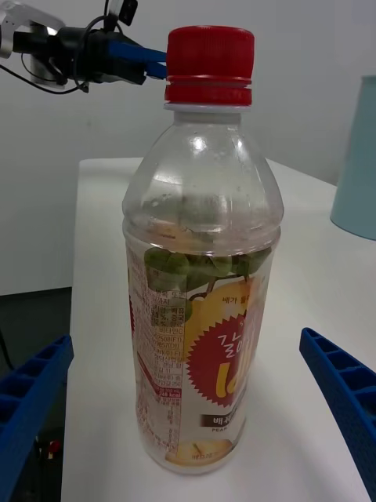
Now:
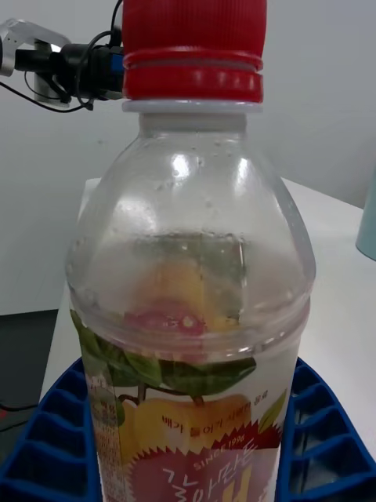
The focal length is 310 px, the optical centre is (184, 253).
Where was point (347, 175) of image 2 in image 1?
[330, 157]
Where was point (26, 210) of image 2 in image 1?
[17, 192]
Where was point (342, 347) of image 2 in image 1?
[310, 294]
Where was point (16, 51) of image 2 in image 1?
[14, 33]
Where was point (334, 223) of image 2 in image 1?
[312, 200]
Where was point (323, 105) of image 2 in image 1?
[308, 89]
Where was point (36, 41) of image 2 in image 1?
[32, 23]
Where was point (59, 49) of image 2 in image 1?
[55, 32]
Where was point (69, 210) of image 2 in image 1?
[60, 192]
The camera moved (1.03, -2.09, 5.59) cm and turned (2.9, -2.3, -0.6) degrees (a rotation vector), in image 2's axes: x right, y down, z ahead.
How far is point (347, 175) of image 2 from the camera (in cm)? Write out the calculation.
In image 1: (330, 157)
Lens distortion: small
Corrected for the turn = (330, 157) rotated by (-2.9, 2.3, 0.6) degrees = (344, 174)
Shift in x = 344 - 347 = -3 px, too small to triangulate
Estimated depth: about 167.6 cm
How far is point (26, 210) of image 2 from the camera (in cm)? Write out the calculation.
In image 1: (17, 192)
Lens distortion: small
Corrected for the turn = (17, 192) rotated by (-2.9, 2.3, 0.6) degrees = (35, 208)
Shift in x = 35 - 26 = 9 px, too small to triangulate
Estimated depth: about 134.9 cm
